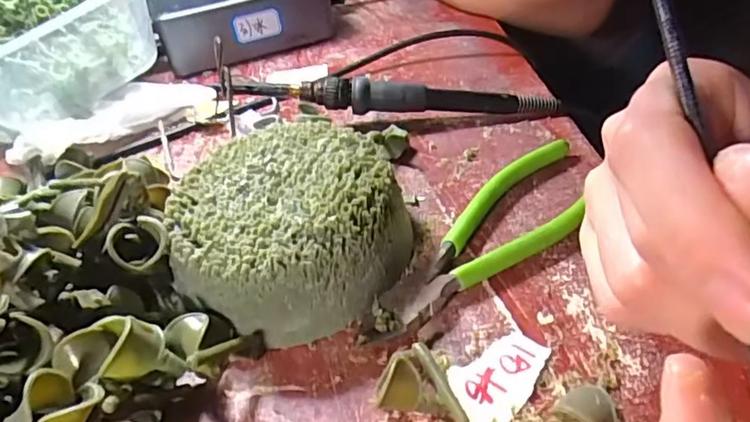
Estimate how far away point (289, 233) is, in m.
0.240
